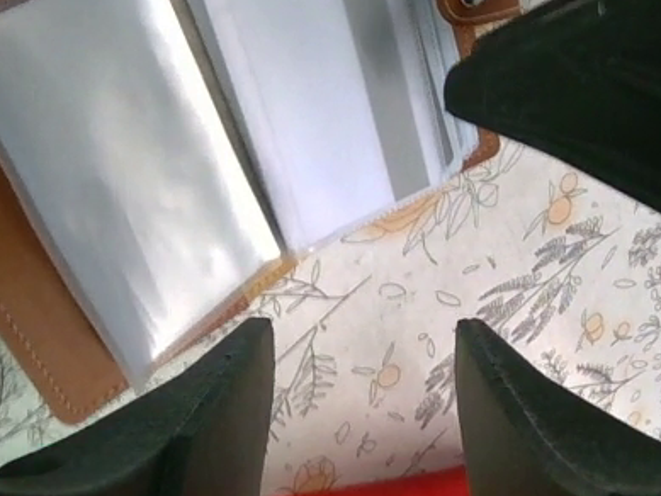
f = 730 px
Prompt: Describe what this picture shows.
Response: An open brown holder with shiny clear sleeves lies on a pale surface patterned with leaves and orange fruit or flowers, with dark gripper parts at the edges and something red at the bottom.

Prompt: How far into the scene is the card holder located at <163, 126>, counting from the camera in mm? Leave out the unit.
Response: 180

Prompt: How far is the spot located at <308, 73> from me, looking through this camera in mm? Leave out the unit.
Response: 196

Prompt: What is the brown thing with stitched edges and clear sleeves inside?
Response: It looks like a brown wallet or card holder with clear plastic sleeves.

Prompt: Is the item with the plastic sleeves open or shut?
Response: It is lying open.

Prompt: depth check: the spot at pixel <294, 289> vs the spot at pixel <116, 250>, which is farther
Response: spot at pixel <294, 289>

